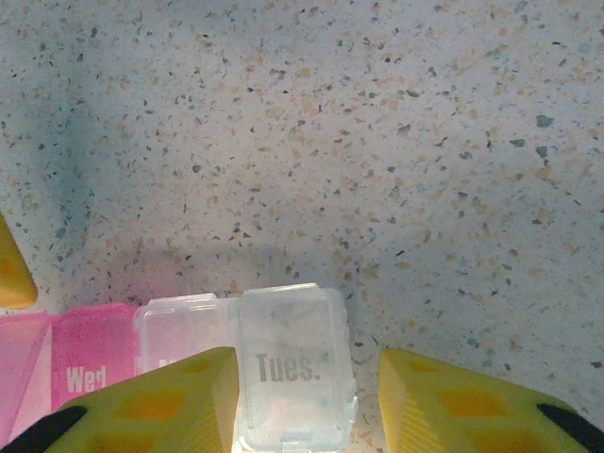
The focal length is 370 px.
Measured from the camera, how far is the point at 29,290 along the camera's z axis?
0.381ft

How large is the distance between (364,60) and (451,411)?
103 mm

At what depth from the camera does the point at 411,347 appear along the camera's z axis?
4.17 inches

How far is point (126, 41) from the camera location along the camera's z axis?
0.147m

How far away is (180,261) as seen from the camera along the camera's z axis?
0.421 ft

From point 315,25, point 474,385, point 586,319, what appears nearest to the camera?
point 474,385

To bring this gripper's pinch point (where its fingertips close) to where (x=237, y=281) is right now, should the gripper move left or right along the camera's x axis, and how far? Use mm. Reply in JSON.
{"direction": "left", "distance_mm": 23}

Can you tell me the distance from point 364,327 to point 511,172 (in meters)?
0.061

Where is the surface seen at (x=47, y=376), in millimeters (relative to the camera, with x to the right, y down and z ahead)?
(-75, 43, 108)

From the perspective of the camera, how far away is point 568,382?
3.73 inches

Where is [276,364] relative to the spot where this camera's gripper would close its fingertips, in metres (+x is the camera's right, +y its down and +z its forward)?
(-0.008, 0.002, 0.006)

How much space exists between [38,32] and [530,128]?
198mm

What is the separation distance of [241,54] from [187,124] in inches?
1.25

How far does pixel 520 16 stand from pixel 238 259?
0.114 m

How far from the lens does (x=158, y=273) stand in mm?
130

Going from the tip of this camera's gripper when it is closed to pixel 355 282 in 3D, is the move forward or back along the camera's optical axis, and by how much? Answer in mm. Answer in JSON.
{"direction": "forward", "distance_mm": 19}

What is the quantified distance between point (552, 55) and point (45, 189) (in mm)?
185

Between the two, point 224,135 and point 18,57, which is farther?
point 18,57

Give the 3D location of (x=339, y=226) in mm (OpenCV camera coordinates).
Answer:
(11, -1, 116)

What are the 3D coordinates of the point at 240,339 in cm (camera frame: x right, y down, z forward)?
(-1.7, 3.0, 10.0)

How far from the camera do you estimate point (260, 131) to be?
127 mm

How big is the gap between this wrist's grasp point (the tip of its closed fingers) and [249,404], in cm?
2.2

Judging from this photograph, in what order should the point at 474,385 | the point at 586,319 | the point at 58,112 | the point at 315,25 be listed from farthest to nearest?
the point at 58,112 > the point at 315,25 > the point at 586,319 > the point at 474,385

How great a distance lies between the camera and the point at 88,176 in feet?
0.471

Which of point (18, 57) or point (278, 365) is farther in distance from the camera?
point (18, 57)

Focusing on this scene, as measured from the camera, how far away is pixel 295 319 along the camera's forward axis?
0.099 meters

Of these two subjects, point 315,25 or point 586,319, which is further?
point 315,25
